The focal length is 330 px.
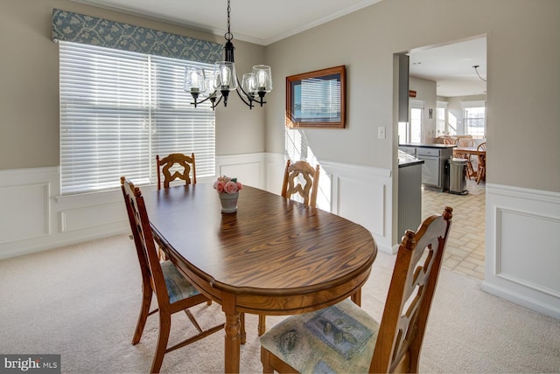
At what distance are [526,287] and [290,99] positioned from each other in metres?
3.19

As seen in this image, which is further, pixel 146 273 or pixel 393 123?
pixel 393 123

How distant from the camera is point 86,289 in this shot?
2562 millimetres

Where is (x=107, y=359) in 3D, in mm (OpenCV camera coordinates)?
(-949, 949, 1789)

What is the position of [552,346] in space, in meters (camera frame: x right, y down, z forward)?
(1.60, 0.94, 1.92)

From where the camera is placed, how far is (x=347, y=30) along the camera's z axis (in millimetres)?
3457

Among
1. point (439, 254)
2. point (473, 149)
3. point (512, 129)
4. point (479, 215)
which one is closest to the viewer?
point (439, 254)

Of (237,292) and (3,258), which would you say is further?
(3,258)

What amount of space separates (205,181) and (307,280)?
11.1 feet

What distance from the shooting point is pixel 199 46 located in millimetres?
4016

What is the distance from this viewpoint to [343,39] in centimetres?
352

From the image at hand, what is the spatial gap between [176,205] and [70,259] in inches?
64.3

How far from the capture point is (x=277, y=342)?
125 cm

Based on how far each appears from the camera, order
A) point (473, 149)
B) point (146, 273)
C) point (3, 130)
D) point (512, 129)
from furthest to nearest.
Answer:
point (473, 149), point (3, 130), point (512, 129), point (146, 273)

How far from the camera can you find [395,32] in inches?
119

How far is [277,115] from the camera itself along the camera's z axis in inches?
181

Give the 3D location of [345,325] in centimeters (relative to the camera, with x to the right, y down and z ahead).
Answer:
(26, 56, 130)

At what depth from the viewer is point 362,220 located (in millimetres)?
3533

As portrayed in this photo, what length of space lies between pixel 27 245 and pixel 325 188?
315cm

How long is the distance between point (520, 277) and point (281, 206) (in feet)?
5.96

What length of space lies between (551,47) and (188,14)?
3.34 metres

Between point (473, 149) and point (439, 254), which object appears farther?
point (473, 149)

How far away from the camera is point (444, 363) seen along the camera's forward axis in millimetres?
1766
